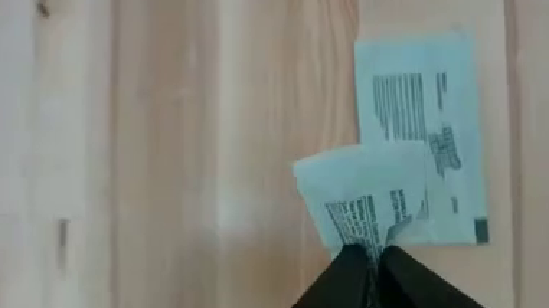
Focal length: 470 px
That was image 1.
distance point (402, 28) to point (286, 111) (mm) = 42
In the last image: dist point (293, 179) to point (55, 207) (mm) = 74
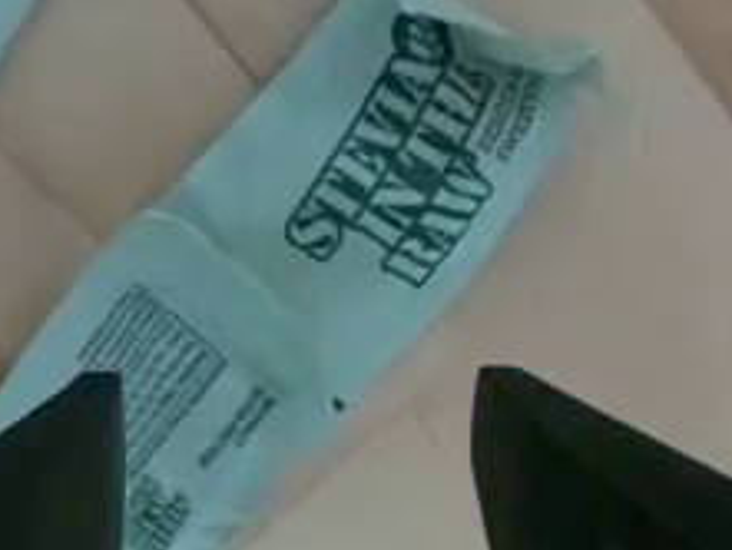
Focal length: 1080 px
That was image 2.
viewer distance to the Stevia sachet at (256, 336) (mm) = 126
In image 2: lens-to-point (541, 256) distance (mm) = 138
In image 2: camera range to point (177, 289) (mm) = 122
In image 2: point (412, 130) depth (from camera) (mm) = 126
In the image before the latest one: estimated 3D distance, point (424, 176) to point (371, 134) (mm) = 19
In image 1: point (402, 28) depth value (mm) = 135
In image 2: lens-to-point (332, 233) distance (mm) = 126
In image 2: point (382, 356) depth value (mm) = 133
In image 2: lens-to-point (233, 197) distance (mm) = 123
